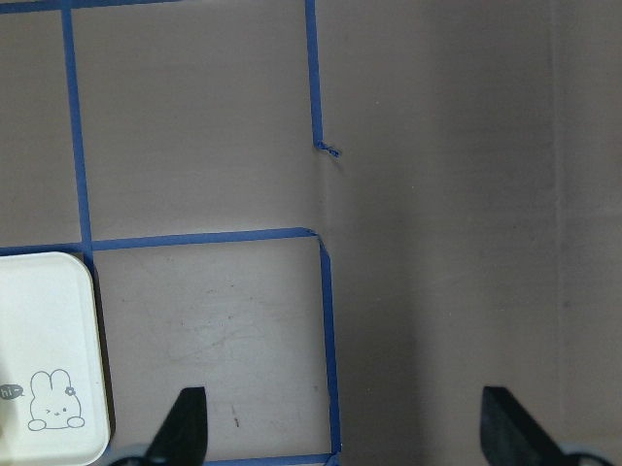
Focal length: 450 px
I want to know how far pixel (320, 54) is from the camera. Reply in plain English.
=> Approximately 44.9 centimeters.
how far away is pixel (353, 31) from pixel (505, 243)
Reply in plain English.
=> It's about 26.3 centimeters.
Find the depth of pixel (229, 322). Reply in plain English.
=> Around 46.5 centimeters.
In three-dimensional space, how far apart are pixel (320, 54) and pixel (249, 317)? Reply in plain English.
=> About 27.6 centimeters, straight-line.
How far would I have to move to get from pixel (229, 322) to pixel (359, 175) in a straight line? Reply in plain English.
=> Roughly 20.1 centimeters.
Let me know the depth of pixel (493, 327). Reply in plain English.
=> 46.7 centimeters or so.
How far is pixel (505, 243) from me, looking through this camera? Reply in plain English.
=> 46.2 centimeters or so.
Say the depth of pixel (249, 317). Reply in plain English.
=> The depth is 46.5 centimeters.
